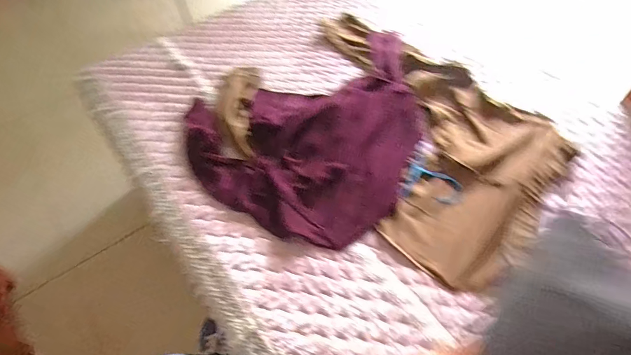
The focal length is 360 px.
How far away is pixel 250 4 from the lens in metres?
1.067

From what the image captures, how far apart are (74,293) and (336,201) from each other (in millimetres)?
908

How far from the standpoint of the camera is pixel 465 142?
0.707m

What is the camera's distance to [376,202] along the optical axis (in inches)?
25.55

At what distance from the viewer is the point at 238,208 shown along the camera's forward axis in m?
0.658

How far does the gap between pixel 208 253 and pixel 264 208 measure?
121mm

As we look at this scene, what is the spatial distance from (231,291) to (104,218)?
0.754 metres

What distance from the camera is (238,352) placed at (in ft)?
1.760

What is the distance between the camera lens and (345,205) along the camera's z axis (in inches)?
25.70

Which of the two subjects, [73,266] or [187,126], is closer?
[187,126]

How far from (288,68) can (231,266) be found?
51.1 cm

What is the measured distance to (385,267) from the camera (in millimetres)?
584

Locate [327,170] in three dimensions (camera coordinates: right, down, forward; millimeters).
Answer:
(22, -14, 674)

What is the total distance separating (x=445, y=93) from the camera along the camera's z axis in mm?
775

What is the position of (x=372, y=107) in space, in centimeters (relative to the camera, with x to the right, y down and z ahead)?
(11.7, -14.4, 74.4)

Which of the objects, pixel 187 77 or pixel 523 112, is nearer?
pixel 523 112

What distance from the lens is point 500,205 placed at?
1.975 feet

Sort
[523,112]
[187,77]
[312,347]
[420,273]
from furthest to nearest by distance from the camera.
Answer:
1. [187,77]
2. [523,112]
3. [420,273]
4. [312,347]

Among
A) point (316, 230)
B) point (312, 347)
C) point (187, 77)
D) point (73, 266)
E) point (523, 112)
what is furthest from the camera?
point (73, 266)

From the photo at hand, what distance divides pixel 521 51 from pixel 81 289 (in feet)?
4.590

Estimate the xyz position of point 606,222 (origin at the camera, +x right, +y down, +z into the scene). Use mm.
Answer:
(481, 75, 599)

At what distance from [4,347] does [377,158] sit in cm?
94.5

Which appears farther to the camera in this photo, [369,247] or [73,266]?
[73,266]
